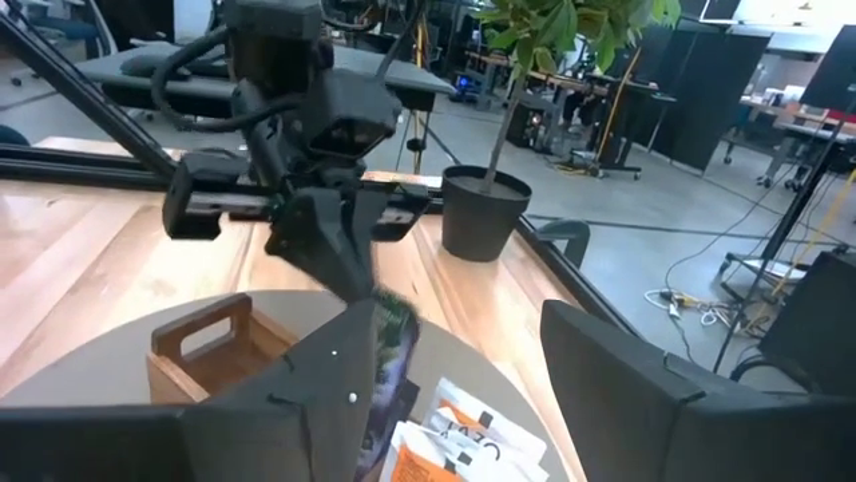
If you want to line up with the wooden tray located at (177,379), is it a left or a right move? left
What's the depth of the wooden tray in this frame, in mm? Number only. 257
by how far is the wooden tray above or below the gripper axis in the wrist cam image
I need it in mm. down: 110
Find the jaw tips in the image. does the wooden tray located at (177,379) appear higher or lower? lower
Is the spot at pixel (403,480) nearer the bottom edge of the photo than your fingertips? yes
